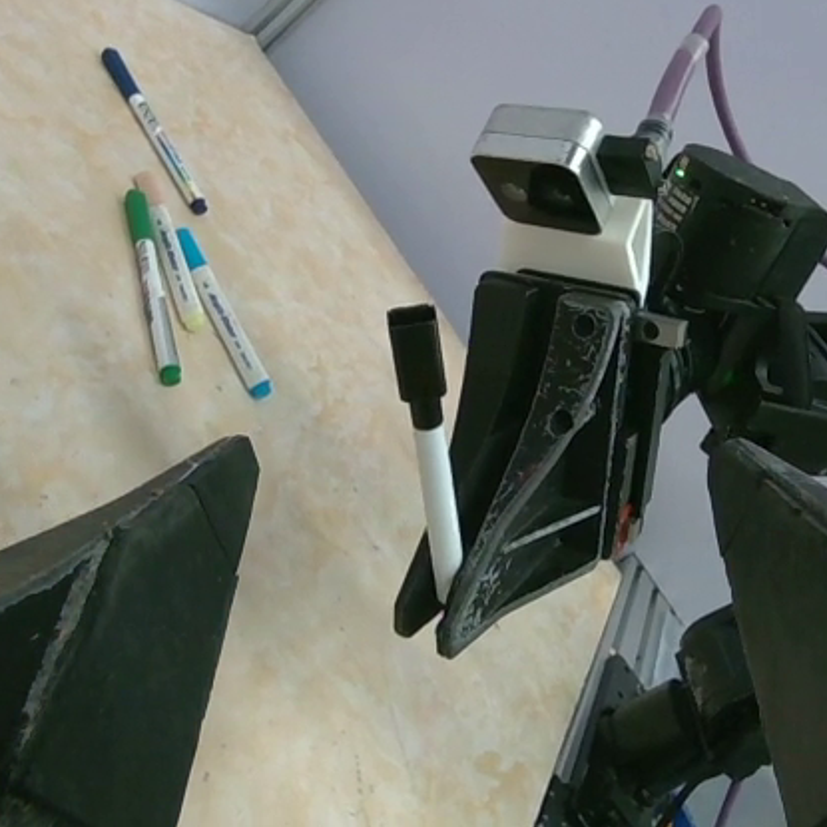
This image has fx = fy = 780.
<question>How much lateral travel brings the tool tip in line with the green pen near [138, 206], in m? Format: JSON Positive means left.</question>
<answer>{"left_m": 0.208}</answer>
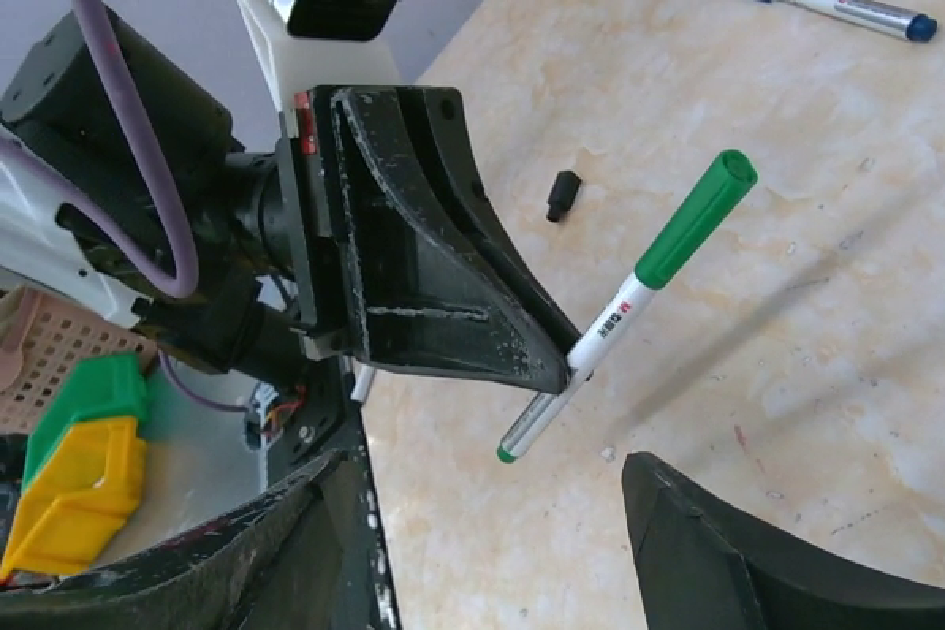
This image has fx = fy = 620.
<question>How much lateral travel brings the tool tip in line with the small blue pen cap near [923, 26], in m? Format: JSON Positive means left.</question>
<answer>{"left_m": -0.191}</answer>
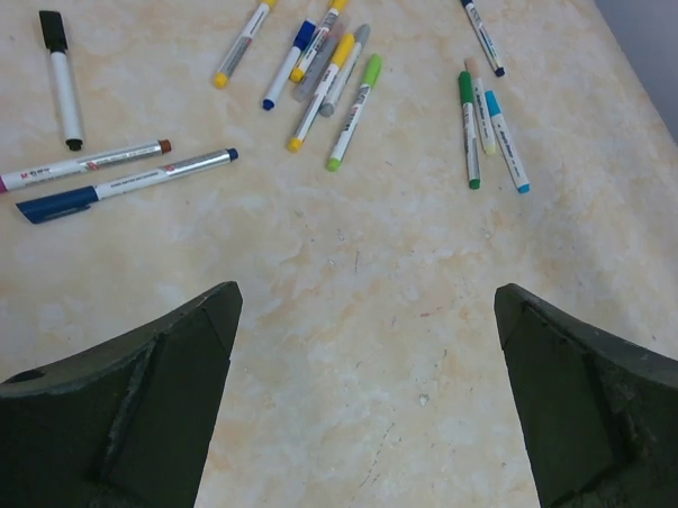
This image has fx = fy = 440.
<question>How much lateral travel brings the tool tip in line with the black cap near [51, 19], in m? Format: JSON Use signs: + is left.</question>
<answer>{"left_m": 0.221}</answer>
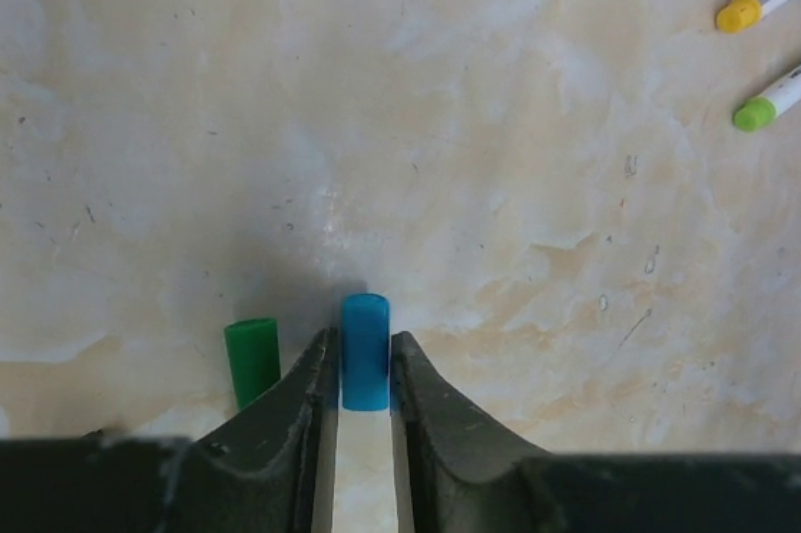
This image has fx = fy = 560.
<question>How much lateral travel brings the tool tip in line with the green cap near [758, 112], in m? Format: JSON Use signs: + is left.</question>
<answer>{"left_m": -0.135}</answer>
